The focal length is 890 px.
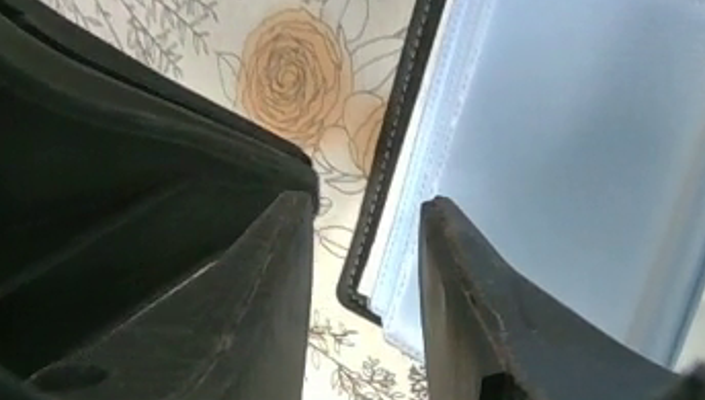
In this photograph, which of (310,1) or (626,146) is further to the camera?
(310,1)

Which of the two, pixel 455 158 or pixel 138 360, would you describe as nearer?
pixel 138 360

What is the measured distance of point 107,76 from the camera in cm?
16.2

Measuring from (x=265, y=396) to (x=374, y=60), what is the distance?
146mm

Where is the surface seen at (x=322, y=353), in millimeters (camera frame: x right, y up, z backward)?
(-8, -41, -247)

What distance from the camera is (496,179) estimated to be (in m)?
0.209

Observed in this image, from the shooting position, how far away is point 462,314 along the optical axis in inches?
3.79

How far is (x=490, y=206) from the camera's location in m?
0.209

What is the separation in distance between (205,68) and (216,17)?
0.62 inches

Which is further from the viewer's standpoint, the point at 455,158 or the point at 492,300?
the point at 455,158

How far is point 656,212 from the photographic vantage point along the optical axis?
19.0 cm

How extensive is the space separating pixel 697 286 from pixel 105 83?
126mm

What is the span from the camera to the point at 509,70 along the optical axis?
7.94 inches

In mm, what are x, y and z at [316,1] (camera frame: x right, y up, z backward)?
(-10, 55, -240)

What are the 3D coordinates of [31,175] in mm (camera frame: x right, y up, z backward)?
(-55, 4, -153)

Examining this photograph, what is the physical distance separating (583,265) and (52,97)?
4.60 inches

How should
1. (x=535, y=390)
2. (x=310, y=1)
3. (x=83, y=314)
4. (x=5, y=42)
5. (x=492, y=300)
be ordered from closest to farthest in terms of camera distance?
(x=535, y=390), (x=492, y=300), (x=5, y=42), (x=83, y=314), (x=310, y=1)

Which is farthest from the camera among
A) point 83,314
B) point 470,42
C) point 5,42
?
point 470,42

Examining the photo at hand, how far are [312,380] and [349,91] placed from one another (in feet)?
0.262

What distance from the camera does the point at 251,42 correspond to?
25.5cm

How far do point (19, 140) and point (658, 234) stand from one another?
0.129 meters

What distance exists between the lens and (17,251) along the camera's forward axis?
158 mm

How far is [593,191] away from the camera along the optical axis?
0.645ft
